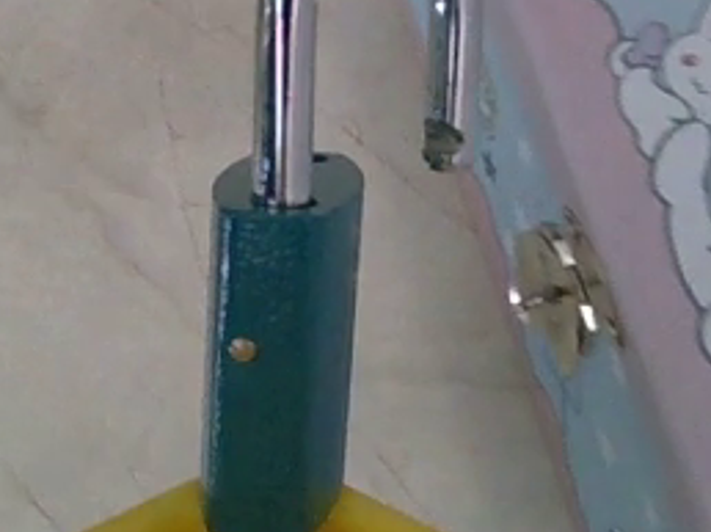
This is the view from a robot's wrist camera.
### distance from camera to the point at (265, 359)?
2.8 inches.

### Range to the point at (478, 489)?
8.9 inches.

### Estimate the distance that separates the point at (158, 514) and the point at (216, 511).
0.3 inches.

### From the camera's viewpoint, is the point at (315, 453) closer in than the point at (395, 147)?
Yes.

